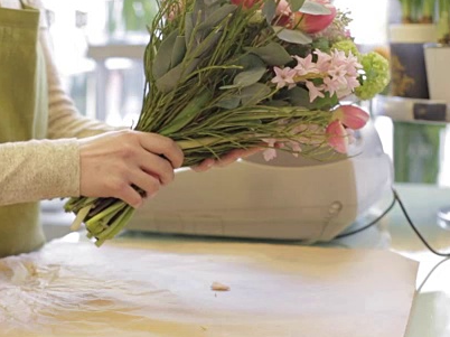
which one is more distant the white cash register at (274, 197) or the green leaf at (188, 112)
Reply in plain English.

Looking at the white cash register at (274, 197) and the green leaf at (188, 112), the one further back is the white cash register.

